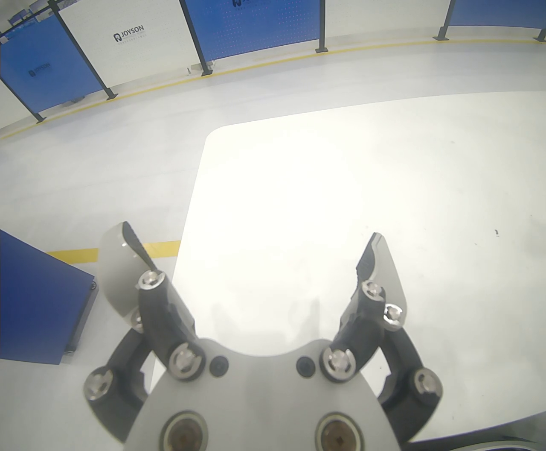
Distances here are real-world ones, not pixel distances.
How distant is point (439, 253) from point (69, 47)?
4279 millimetres

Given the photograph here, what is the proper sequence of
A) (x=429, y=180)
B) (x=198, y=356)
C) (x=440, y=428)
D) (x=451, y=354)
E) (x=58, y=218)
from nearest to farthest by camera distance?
(x=198, y=356), (x=440, y=428), (x=451, y=354), (x=429, y=180), (x=58, y=218)

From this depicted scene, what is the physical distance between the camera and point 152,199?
1.496 meters

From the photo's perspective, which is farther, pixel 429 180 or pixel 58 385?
pixel 58 385

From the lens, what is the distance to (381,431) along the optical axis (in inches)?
1.92

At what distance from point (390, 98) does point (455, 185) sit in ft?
6.091

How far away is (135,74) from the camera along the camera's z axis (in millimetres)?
2750

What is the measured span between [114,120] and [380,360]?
330.6 centimetres

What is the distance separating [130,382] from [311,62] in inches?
120.72

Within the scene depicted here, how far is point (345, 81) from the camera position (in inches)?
76.88

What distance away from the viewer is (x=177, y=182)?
1.552m

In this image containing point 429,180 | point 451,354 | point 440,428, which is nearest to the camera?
point 440,428

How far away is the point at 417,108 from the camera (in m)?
0.458

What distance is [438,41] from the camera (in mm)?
2190

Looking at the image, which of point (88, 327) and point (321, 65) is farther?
point (321, 65)

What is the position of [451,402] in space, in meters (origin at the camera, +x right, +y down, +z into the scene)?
(0.187, 0.177, 0.181)

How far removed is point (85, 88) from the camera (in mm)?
2864

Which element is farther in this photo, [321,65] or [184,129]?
[321,65]

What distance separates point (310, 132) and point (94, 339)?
1.464 m

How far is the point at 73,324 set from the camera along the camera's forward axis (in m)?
1.057

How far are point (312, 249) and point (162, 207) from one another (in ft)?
4.584

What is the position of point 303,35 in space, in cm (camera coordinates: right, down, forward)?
(45.4, -228.2, 233.4)

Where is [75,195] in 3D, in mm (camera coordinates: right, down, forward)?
(-1659, -257, 1698)
